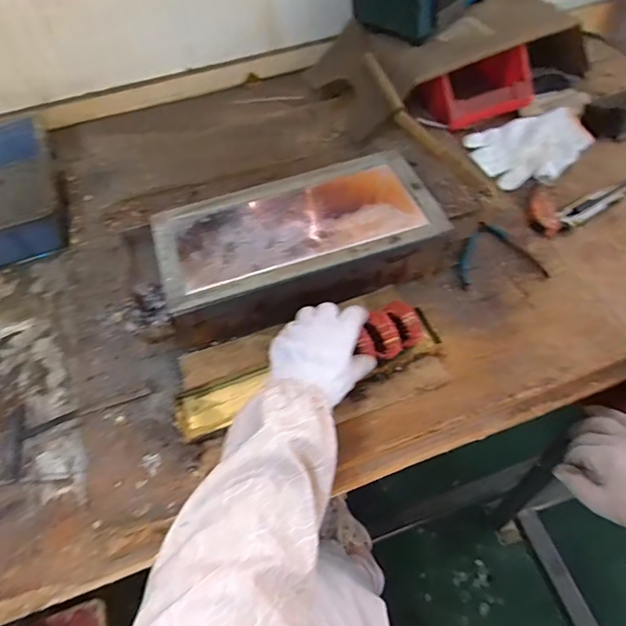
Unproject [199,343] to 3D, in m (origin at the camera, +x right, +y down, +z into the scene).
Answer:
(-0.134, 0.036, 0.565)

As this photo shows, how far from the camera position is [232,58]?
921 millimetres

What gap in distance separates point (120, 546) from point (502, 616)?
879 millimetres

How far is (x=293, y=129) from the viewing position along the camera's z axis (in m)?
0.809

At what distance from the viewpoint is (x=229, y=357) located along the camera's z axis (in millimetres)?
563

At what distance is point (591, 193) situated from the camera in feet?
2.184

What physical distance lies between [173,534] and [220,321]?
0.264 meters

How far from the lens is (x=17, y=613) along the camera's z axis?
446 millimetres

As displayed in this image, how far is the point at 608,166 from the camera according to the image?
681 mm

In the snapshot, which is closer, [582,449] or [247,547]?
[247,547]

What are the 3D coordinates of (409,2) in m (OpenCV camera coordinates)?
(0.151, -0.487, 0.755)

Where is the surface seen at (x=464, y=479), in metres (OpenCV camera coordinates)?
(0.357, 0.392, 1.131)

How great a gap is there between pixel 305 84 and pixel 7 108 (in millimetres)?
544

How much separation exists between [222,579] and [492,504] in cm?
90.0

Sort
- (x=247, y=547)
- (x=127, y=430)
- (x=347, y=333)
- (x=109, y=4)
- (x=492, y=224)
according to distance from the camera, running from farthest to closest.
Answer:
(x=109, y=4)
(x=492, y=224)
(x=127, y=430)
(x=347, y=333)
(x=247, y=547)

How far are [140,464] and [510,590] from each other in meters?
0.908

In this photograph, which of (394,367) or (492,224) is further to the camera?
(492,224)

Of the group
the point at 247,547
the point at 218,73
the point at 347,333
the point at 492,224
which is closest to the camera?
the point at 247,547

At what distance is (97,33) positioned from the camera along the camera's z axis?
0.838 meters

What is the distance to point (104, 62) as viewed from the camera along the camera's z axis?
2.858ft

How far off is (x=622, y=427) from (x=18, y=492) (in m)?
0.657

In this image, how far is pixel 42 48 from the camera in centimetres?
82.2

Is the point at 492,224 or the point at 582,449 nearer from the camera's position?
the point at 582,449
